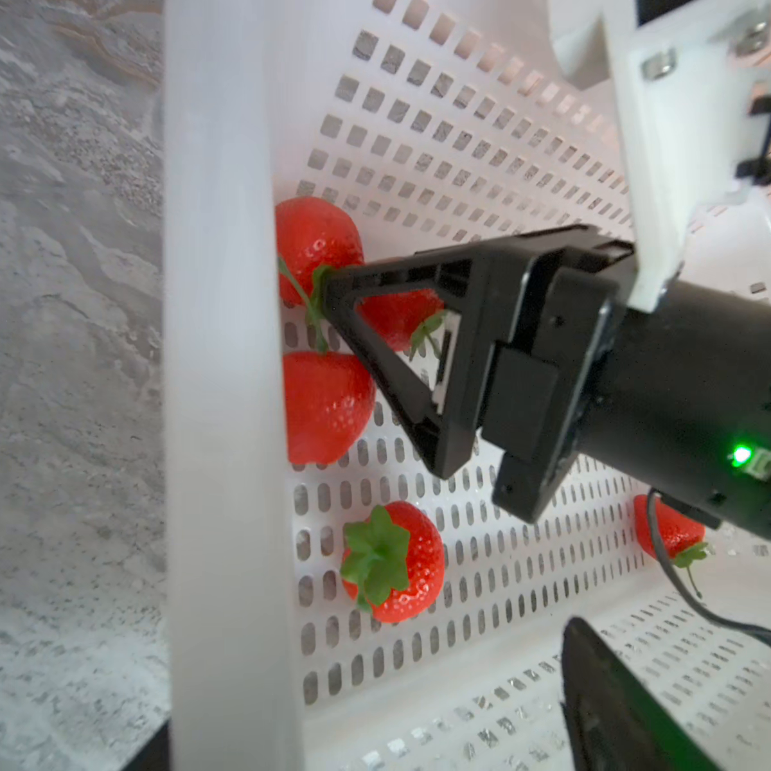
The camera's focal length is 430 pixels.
> Is the white basket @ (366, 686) less than 20cm from the gripper's fingertips? (Y/N)
Y.
